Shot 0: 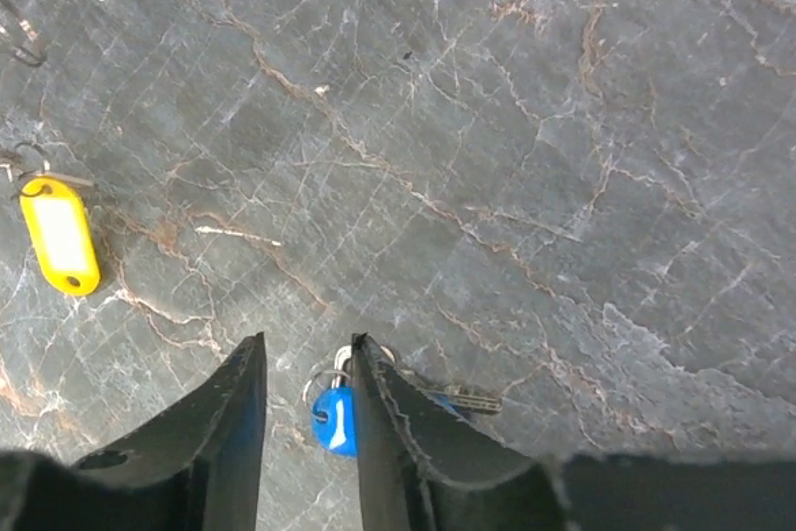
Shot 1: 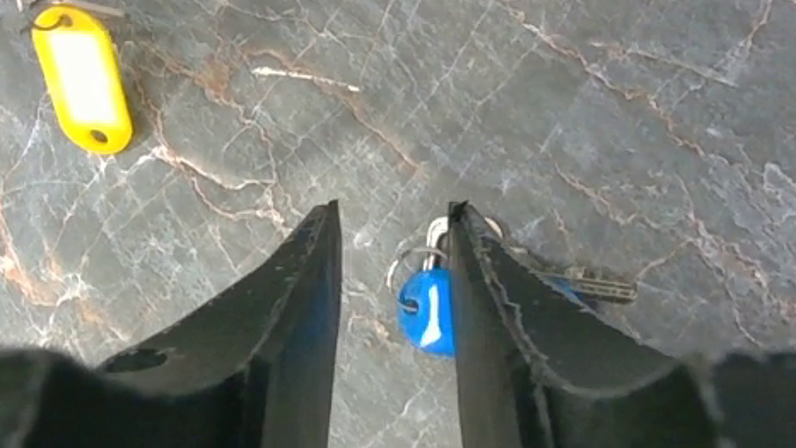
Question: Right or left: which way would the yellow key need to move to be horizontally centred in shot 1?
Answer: right

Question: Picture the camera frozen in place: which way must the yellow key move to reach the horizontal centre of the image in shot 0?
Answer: right

